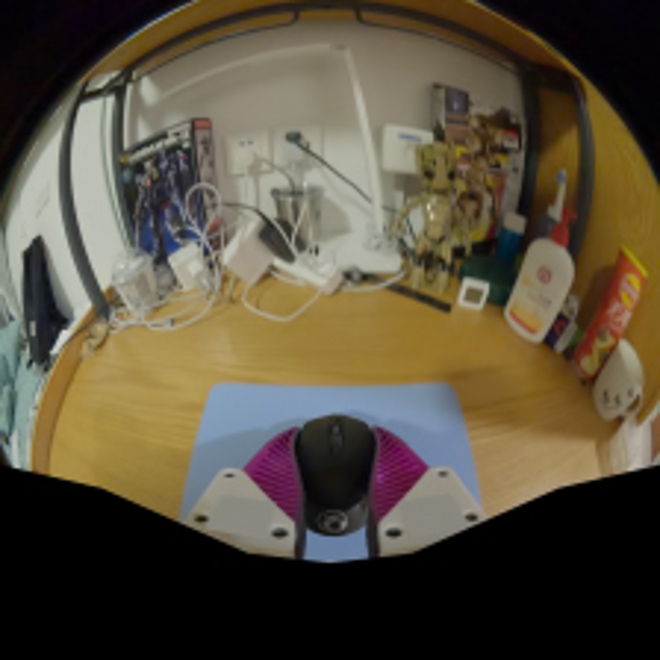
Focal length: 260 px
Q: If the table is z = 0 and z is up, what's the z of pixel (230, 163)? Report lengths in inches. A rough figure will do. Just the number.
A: 8
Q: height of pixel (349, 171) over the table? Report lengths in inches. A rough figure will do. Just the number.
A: 6
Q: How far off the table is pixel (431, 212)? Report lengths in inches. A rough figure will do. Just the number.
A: 4
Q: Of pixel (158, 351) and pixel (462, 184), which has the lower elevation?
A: pixel (158, 351)
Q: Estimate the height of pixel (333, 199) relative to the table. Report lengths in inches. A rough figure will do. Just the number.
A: 4
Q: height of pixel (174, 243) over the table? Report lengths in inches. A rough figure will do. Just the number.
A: 3
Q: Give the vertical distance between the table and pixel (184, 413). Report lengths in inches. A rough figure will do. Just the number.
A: 0
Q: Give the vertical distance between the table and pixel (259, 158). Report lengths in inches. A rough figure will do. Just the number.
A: 8
